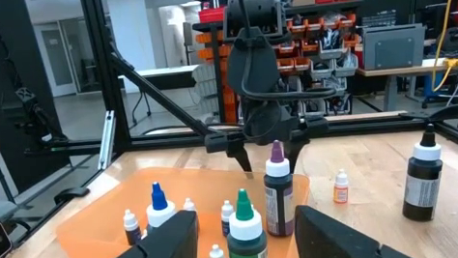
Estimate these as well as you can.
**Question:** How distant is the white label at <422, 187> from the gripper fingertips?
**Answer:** 358 millimetres.

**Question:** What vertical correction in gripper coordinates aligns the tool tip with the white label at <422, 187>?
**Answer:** 104 millimetres down.

